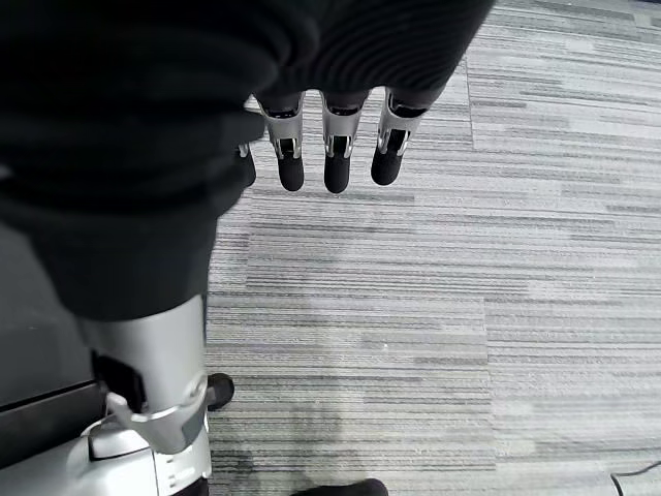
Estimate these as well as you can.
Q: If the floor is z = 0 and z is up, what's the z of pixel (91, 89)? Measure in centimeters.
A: Its height is 56 cm.
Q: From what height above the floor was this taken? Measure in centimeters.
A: It's 60 cm up.
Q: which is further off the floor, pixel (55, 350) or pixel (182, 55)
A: It's pixel (182, 55).
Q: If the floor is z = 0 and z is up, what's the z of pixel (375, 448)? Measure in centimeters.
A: Its height is 0 cm.
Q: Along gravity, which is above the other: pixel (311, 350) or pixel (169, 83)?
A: Pixel (169, 83) is higher.
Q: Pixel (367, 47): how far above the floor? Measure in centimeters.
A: It's 54 cm up.
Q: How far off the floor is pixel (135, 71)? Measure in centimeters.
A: It's 56 cm up.
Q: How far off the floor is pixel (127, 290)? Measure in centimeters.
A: It's 54 cm up.
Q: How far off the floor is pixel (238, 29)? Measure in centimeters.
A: Its height is 56 cm.
